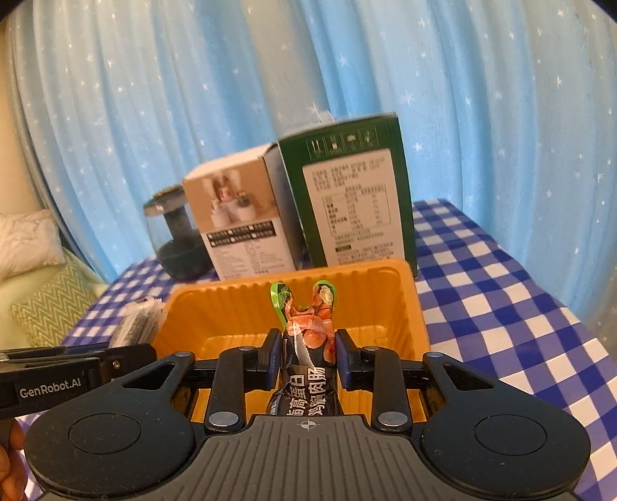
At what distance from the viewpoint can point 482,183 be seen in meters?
0.560

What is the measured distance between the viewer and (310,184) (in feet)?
0.950

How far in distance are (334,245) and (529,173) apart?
0.519m

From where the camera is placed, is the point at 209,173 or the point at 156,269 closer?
the point at 209,173

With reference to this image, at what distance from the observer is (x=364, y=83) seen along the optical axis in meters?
0.524

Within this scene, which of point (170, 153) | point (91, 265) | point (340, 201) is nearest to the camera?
point (340, 201)

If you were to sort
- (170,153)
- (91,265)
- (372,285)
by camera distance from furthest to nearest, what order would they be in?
(91,265)
(170,153)
(372,285)

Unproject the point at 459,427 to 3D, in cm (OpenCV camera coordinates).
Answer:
(3.3, 3.5, 4.9)

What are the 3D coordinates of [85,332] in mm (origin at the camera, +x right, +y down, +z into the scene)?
(-430, 127, 425)

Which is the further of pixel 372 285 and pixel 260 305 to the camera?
pixel 260 305

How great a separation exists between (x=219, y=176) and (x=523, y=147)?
1.978 ft

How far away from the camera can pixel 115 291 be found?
21.61 inches

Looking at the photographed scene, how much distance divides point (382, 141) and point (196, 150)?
57.3 centimetres

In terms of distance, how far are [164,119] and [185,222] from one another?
15.55 inches

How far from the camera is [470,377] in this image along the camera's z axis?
7.1cm

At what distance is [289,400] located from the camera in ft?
0.366

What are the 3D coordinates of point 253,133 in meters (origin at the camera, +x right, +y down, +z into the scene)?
(-0.139, -0.343, 0.679)

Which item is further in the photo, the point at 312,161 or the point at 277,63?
the point at 277,63

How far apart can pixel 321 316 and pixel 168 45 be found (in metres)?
0.789

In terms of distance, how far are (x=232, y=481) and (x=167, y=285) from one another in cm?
53.5

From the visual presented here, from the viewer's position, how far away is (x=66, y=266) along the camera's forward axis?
3.146 ft

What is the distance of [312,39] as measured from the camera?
458mm

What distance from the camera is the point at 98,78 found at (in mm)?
597
